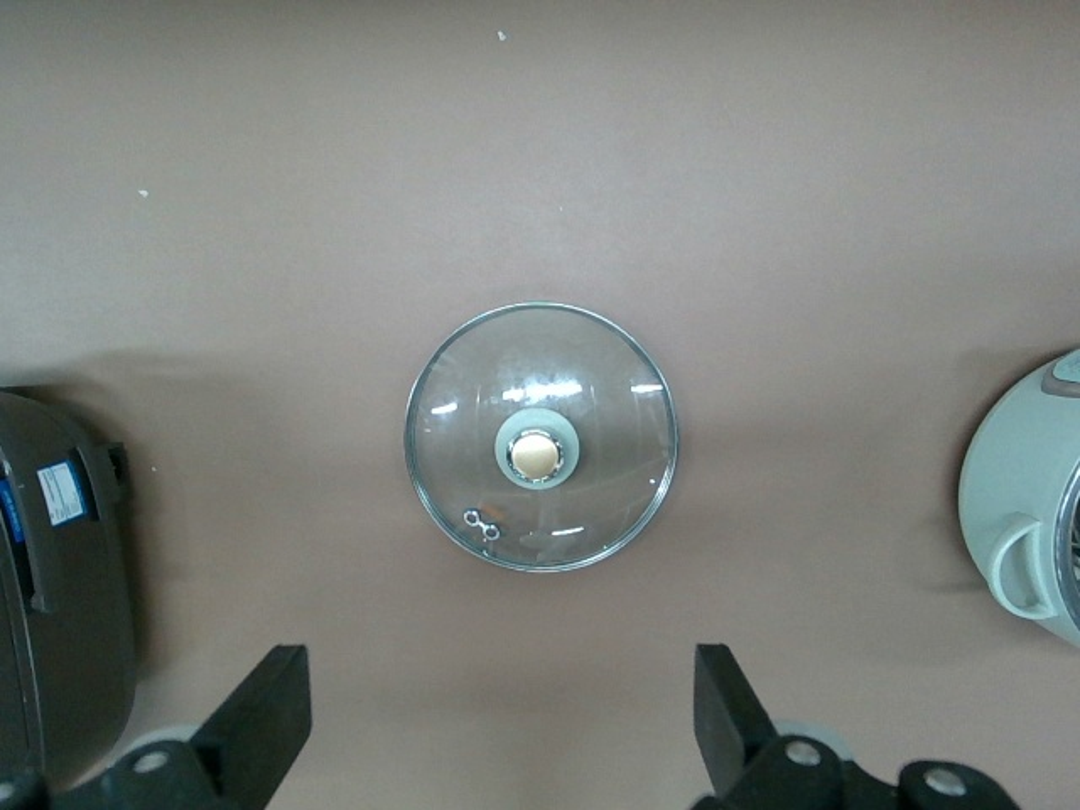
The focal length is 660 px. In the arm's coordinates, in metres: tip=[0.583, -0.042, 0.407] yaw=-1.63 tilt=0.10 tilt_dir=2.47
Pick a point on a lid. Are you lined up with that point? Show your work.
Lid: pixel (542, 434)
Where the gripper would land: (560, 403)
Gap right in the picture ≈ -0.015 m
Gap up in the picture ≈ -0.022 m
Picture right, in the arm's axes = (cos(yaw), sin(yaw)) = (cos(-1.63), sin(-1.63)) = (-0.059, -0.998)
Picture up, in the arm's axes = (-sin(yaw), cos(yaw)) = (0.998, -0.059)
Move = gap right × picture right + gap up × picture up = -0.015 × (-0.059, -0.998) + (-0.022) × (0.998, -0.059) = (-0.021, 0.016) m
Target = tip + move = (0.583, -0.042) + (-0.021, 0.016) = (0.562, -0.026) m
Distance to move = √((-0.021)² + 0.016²) = 0.026 m
Lined up (within 0.02 m)? 0.026 ≥ 0.02, so no
